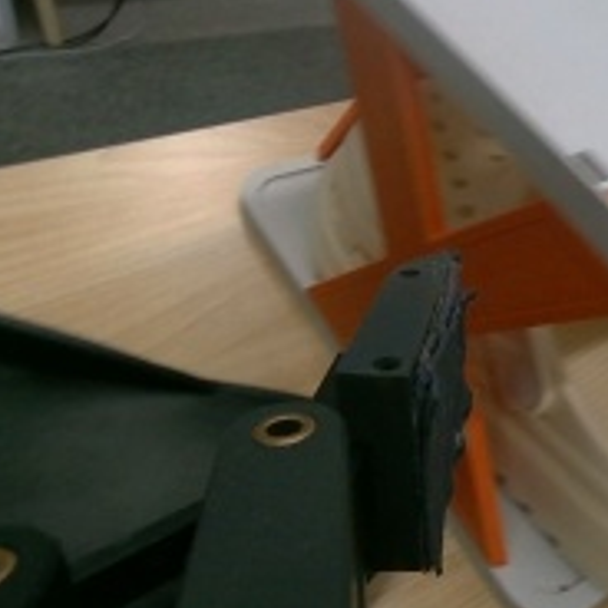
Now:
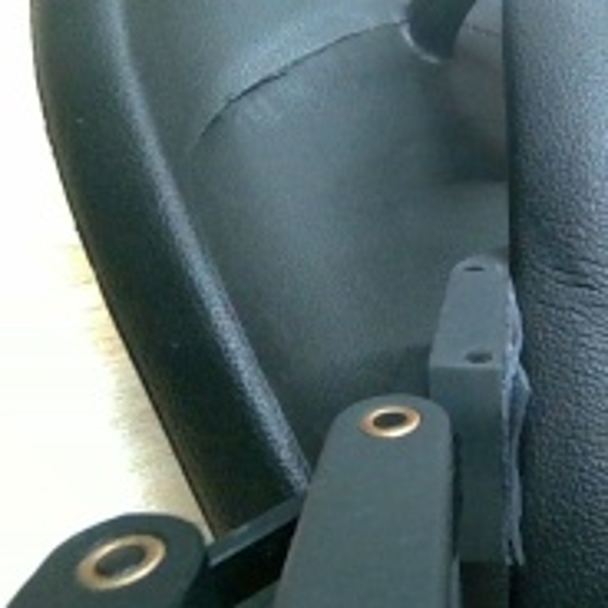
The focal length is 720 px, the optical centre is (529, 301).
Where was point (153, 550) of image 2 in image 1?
on the gripper
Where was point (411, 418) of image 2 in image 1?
on the gripper
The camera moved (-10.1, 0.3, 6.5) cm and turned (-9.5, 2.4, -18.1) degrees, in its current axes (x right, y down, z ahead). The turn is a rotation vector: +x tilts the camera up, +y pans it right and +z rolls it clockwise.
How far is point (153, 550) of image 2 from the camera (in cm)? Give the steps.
Same point in image 1: it moves with the camera, so can't triangulate
Depth ≈ 6.0 cm
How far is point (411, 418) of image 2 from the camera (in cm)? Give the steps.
Same point in image 1: it moves with the camera, so can't triangulate
Depth ≈ 7.3 cm
